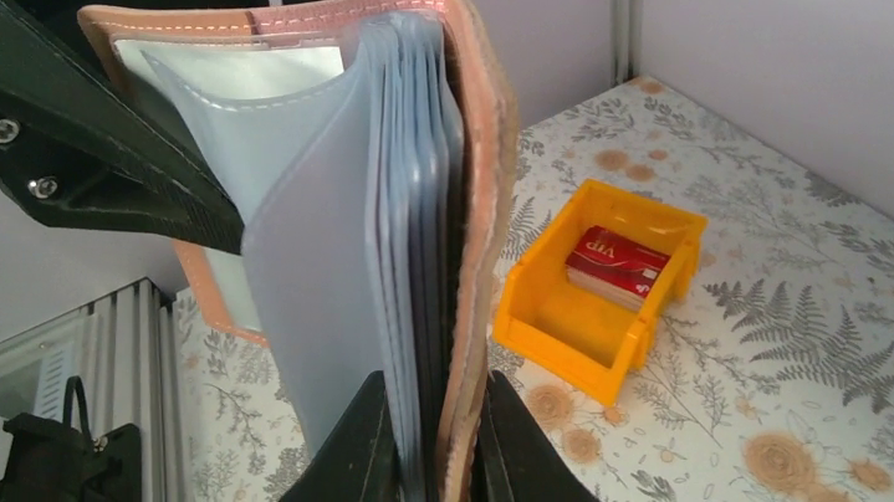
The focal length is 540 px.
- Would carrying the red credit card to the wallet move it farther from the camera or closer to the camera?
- closer
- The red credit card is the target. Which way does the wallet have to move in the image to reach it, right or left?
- right
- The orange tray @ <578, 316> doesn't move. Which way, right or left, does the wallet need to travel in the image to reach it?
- right
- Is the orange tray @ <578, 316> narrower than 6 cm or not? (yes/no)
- no
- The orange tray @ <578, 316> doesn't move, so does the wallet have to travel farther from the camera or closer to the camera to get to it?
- farther
